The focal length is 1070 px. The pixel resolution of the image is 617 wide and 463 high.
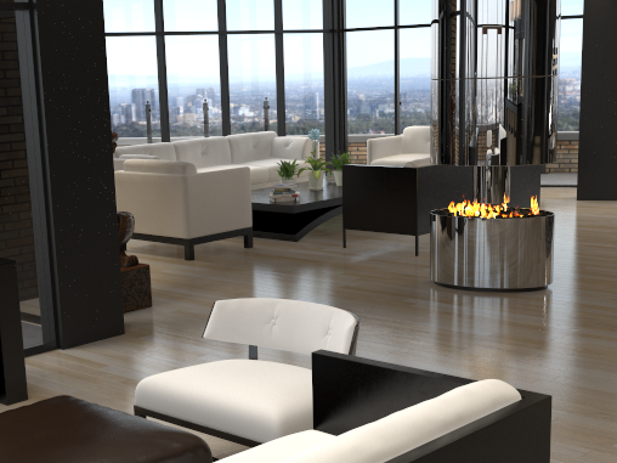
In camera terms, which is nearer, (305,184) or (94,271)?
(94,271)

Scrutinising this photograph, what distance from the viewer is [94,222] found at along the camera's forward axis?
653 centimetres

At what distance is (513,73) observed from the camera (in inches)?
295

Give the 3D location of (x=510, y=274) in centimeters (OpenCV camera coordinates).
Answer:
(141, 31, 769)

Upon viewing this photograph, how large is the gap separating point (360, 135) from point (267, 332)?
33.4 feet

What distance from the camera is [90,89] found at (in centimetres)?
644

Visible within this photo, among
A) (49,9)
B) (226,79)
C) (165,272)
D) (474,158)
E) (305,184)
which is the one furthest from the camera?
(226,79)

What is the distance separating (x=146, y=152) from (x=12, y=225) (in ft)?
18.1

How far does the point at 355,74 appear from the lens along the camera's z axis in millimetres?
14430

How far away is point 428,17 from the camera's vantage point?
14.0 metres

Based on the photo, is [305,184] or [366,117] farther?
[366,117]

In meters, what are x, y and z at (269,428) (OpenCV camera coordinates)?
(-0.14, 0.70, 3.80)

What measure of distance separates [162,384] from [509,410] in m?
1.78

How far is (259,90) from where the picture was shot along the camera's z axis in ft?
44.1

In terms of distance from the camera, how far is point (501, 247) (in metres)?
7.67

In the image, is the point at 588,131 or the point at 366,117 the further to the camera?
the point at 366,117

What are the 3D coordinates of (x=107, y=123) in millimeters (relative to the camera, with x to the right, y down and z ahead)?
(-1231, -661, 6560)

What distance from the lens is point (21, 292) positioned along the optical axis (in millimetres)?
6277

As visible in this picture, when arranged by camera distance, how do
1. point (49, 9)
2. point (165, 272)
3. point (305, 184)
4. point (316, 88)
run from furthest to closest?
point (316, 88) → point (305, 184) → point (165, 272) → point (49, 9)

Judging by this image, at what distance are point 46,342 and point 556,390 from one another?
3.02 meters

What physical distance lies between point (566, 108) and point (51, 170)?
877 centimetres

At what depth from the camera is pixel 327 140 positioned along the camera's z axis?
14495 mm

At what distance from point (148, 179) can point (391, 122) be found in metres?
5.51
